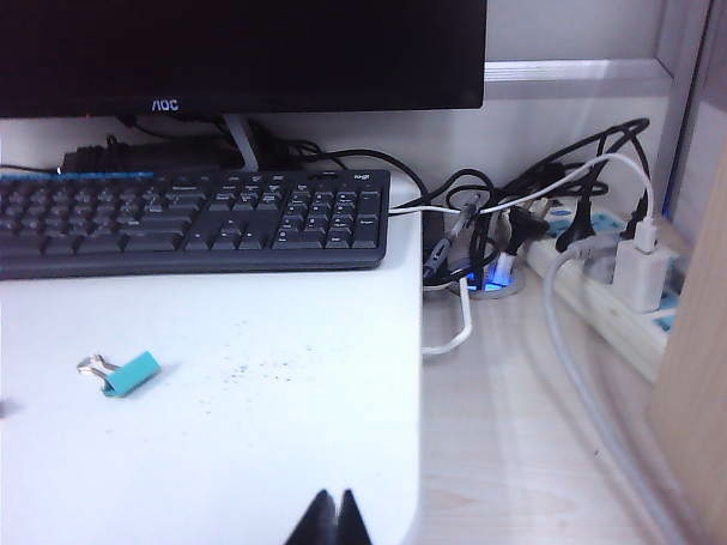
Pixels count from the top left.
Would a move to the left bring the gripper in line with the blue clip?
yes
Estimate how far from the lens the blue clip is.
That's 279 mm.
